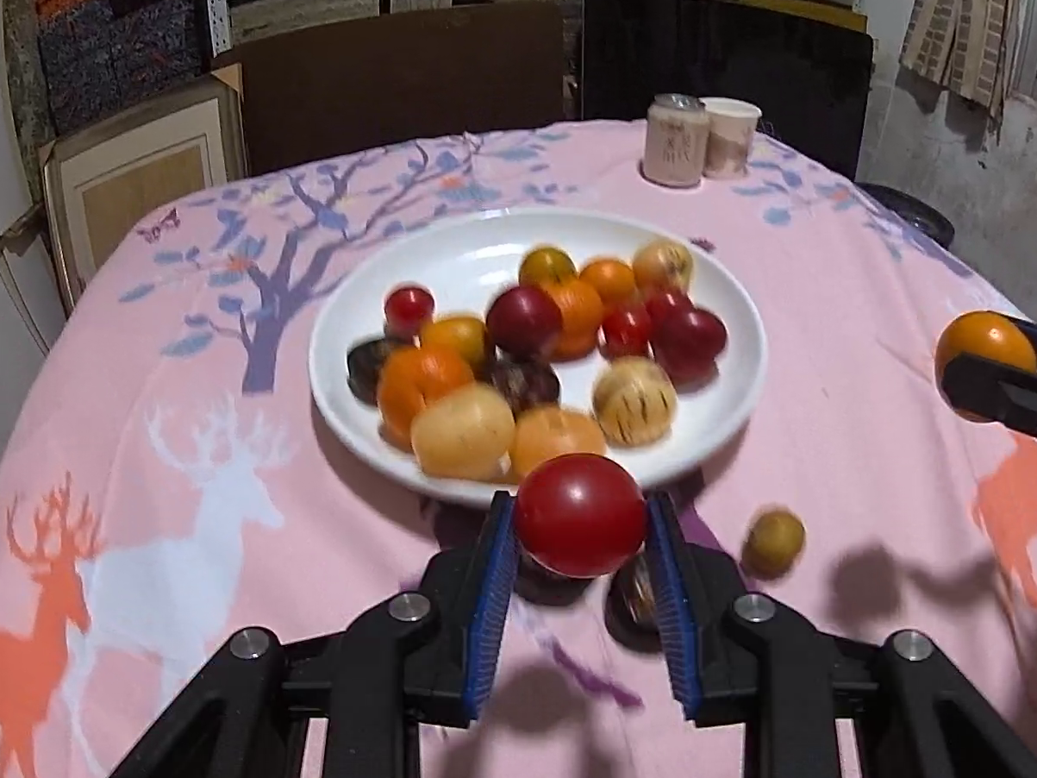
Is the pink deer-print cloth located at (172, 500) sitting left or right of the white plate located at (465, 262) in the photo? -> left
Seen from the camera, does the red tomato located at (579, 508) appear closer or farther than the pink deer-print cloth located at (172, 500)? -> closer
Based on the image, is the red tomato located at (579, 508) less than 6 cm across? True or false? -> true
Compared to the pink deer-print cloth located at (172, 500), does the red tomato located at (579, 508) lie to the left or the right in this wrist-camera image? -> right
